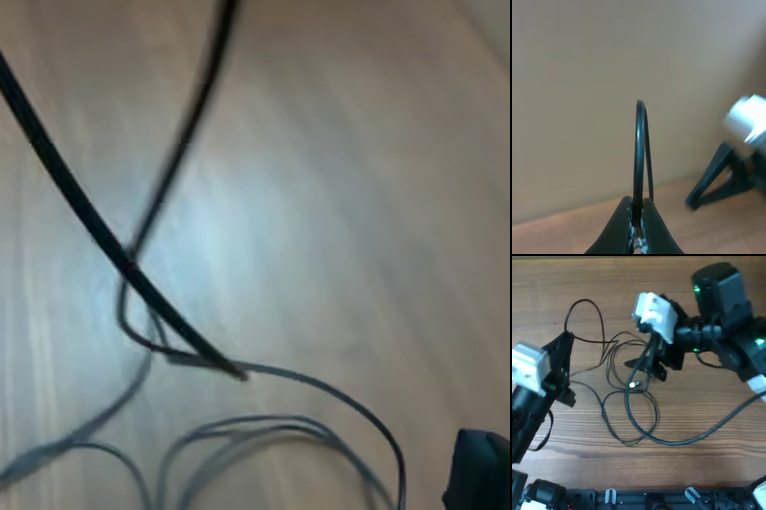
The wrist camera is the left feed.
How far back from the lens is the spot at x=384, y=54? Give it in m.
It's roughly 0.682 meters from the lens.
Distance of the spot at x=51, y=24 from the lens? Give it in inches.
Roughly 25.0 inches.
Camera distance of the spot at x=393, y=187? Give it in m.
0.584 meters from the camera.
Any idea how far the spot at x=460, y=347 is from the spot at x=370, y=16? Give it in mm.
It comes to 409 millimeters.
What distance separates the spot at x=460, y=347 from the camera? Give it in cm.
Maybe 50.7 centimeters.
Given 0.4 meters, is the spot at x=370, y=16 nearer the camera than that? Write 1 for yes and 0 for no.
0
